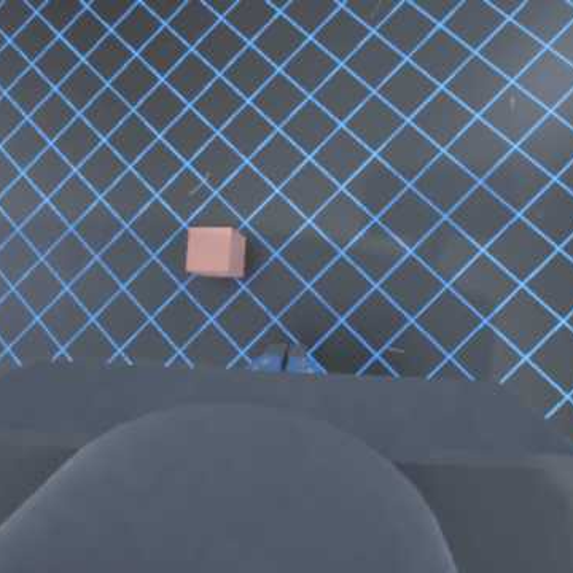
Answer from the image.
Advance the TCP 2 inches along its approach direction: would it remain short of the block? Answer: no
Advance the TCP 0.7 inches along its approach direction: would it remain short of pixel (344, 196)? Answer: yes
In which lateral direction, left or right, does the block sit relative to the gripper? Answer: To reach the block, the hand has to go left.
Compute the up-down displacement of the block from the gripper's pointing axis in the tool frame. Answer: From the hand camera's perspective, the block is offset from the gripper centerline by 1.7 inches up.
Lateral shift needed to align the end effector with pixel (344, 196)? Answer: The sideways correction needed to align the end effector with pixel (344, 196) is 1.1 inches to the right.
